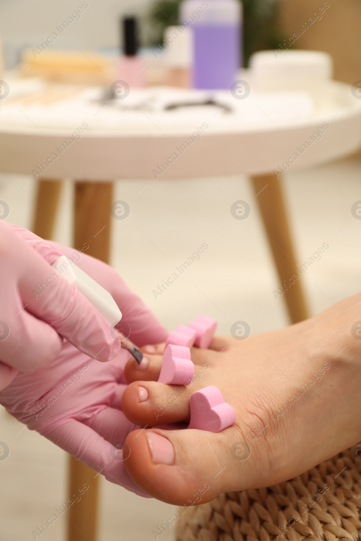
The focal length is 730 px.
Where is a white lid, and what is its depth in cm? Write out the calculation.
Location: (290, 64)
Opposite edges: (249, 63), (332, 65)
Apparent size = √((332 - 249)² + (65 - 63)²) = 83 px
Real size ≈ 7.3 cm
Distance from the camera = focal length · real size / apparent size = 730 · 7.3 / 83 = 64.2 cm
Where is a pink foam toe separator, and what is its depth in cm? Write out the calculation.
Location: (210, 410)
Opposite edges: (193, 393), (225, 428)
Apparent size = √((225 - 193)² + (428 - 393)²) = 47 px
Real size ≈ 2.1 cm
Distance from the camera = focal length · real size / apparent size = 730 · 2.1 / 47 = 32.6 cm
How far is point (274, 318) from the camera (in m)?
0.894
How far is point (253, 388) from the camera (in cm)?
34.7
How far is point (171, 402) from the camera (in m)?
0.321
